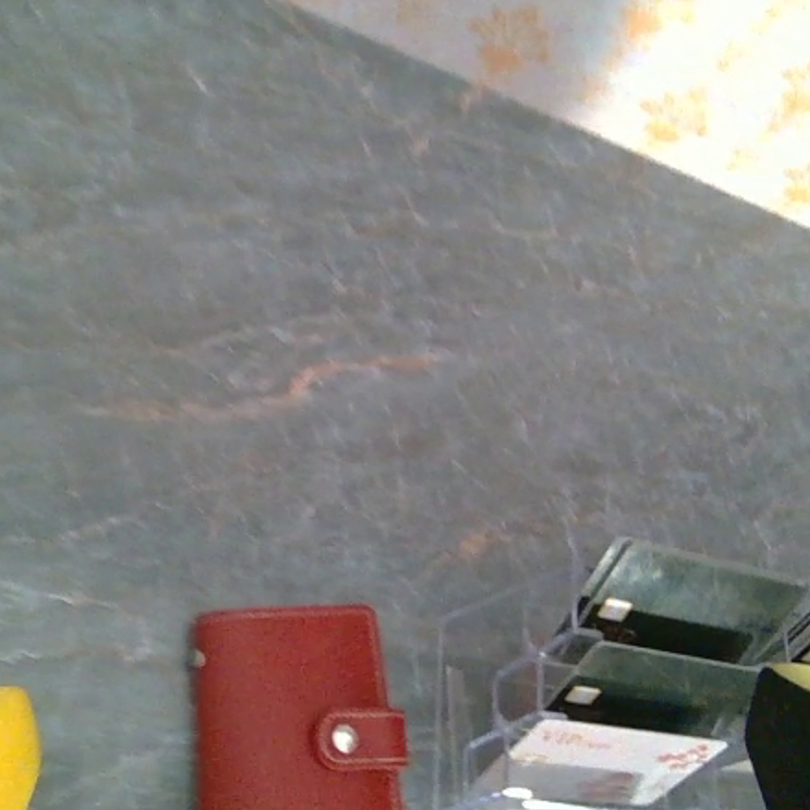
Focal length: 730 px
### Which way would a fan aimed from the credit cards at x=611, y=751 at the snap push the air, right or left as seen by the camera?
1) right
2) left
2

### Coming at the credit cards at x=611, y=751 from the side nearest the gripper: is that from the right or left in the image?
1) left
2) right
1

